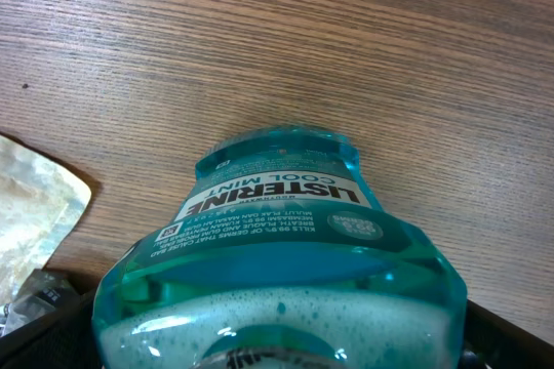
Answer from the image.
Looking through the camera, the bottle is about 6 cm away.
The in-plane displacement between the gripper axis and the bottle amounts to 0 cm to the right and 3 cm up.
